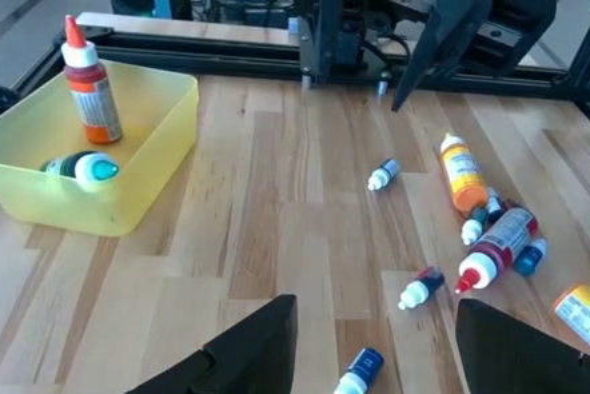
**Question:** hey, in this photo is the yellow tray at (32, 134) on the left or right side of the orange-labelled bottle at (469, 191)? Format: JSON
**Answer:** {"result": "left"}

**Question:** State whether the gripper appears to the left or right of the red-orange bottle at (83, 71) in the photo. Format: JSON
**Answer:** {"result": "right"}

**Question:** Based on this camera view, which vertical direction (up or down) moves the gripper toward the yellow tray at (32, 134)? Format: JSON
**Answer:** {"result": "up"}

